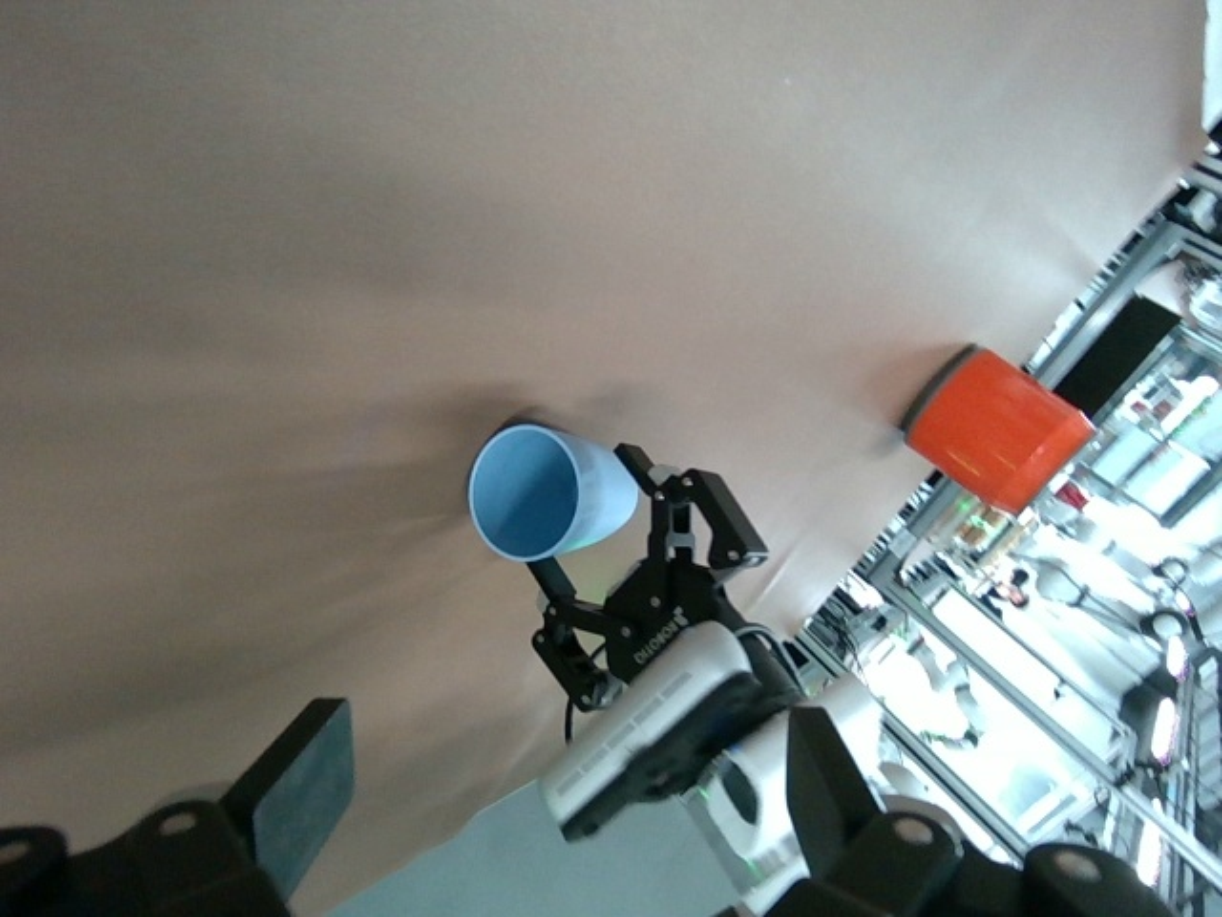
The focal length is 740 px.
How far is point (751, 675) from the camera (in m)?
0.333
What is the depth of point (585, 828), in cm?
34.5
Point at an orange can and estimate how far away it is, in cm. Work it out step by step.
Position in the image: (982, 421)
Edge pixels: (956, 480), (1032, 379)
Apparent size = √((1032 − 956)² + (480 − 379)²) = 126 px
Physical size ≈ 17.5 cm
Depth = focal length × physical size ÷ apparent size = 740 × 17.5 ÷ 126 = 102.8 cm
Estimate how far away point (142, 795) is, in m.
0.436
